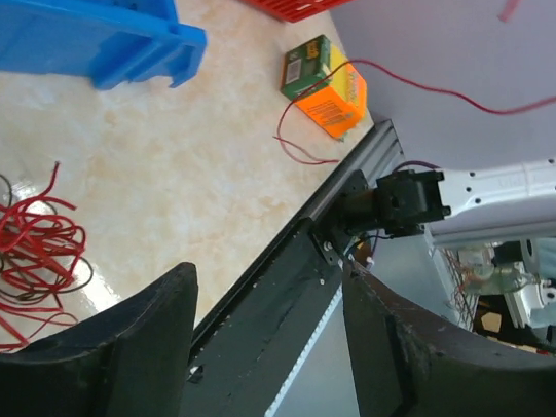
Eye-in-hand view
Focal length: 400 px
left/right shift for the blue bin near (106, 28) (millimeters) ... left 104
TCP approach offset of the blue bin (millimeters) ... 174
